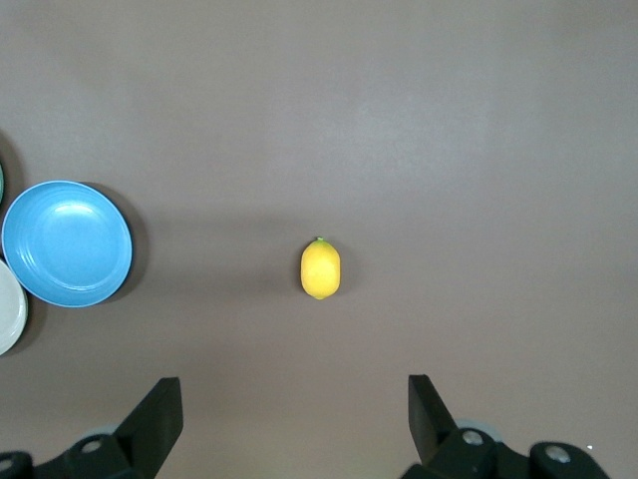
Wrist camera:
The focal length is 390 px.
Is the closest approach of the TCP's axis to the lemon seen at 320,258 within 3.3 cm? Yes
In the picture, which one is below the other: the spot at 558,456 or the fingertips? The spot at 558,456
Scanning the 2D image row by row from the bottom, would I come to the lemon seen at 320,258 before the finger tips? No
